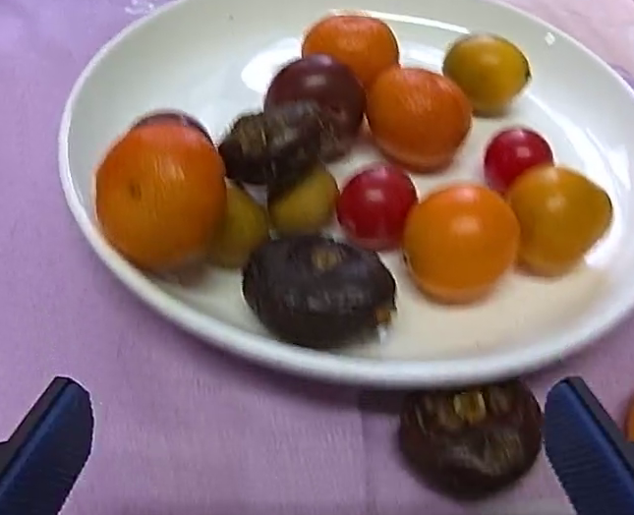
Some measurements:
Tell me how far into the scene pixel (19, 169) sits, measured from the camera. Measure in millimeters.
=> Approx. 240 millimeters
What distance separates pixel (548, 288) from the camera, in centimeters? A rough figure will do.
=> Approx. 21 centimeters
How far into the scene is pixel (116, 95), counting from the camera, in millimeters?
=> Approx. 250 millimeters
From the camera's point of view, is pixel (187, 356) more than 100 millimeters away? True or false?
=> True
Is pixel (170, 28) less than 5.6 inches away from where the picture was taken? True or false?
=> False
